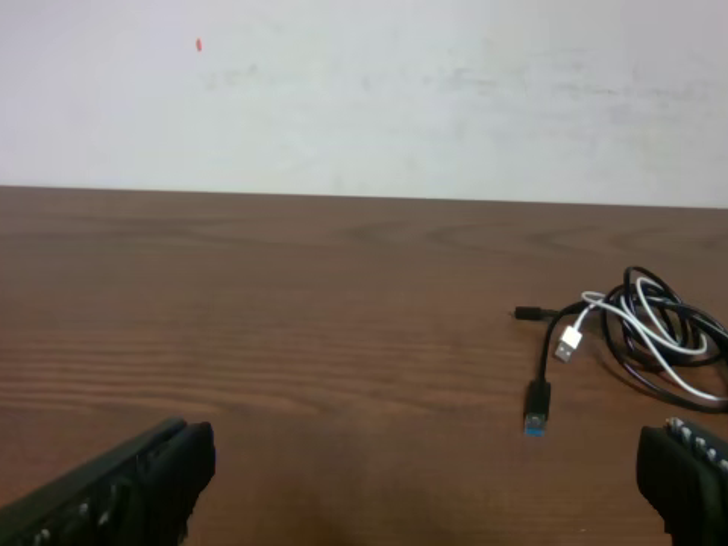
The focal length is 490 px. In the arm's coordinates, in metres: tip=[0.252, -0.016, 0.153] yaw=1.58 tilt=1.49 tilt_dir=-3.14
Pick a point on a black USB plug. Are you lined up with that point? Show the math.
Black USB plug: at (539, 389)
Where the gripper would land if it went straight down: below the image
Error right in the image ≈ 0.087 m
Error up in the image ≈ 0.186 m
Image right, in the arm's axes = (cos(yaw), sin(yaw)) = (cos(1.58), sin(1.58)) = (-0.009, 1.000)
Image up, in the arm's axes = (-sin(yaw), cos(yaw)) = (-1.000, -0.009)
Move = error right × image right + error up × image up = 0.087 × (-0.009, 1.000) + 0.186 × (-1.000, -0.009) = (-0.187, 0.085) m
Goal = tip + move = (0.252, -0.016) + (-0.187, 0.085) = (0.065, 0.069) m
Length of the move = √((-0.187)² + 0.085²) = 0.205 m
Lined up (within 0.02 m)? 0.205 ≥ 0.02, so no
